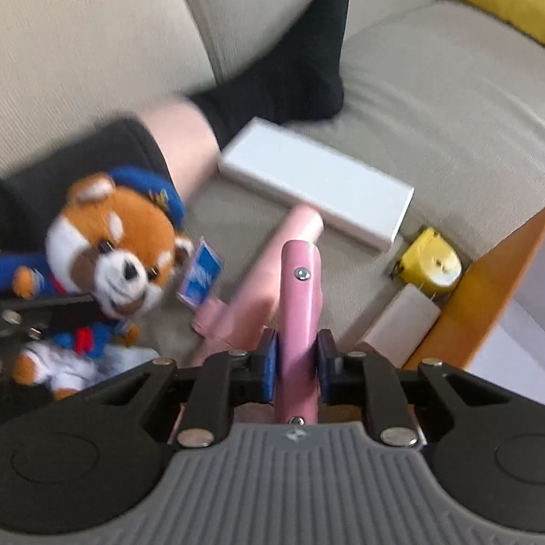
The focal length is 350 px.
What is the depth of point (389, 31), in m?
0.417
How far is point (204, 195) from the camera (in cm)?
29.1
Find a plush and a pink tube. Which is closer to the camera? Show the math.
Plush: at (115, 245), depth ≈ 14.5 cm
Pink tube: at (297, 391), depth ≈ 12.1 cm
Comparison: 12.1 < 14.5
Answer: pink tube
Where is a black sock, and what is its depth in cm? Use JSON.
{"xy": [295, 82], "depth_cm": 31.5}
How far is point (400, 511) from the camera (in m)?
0.039
